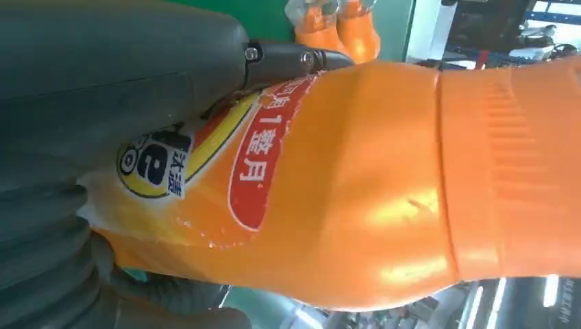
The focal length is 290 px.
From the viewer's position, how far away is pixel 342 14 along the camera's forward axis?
0.38 metres

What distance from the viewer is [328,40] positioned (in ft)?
1.12

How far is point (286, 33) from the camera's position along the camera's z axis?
35.5 cm

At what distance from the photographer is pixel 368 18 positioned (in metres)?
0.39

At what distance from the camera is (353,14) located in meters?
0.38
